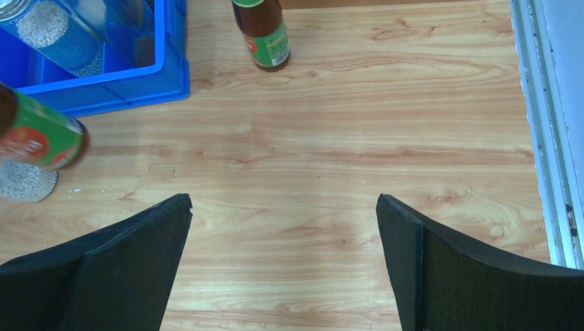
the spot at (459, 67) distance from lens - 40.6 cm
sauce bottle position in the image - (30, 134)
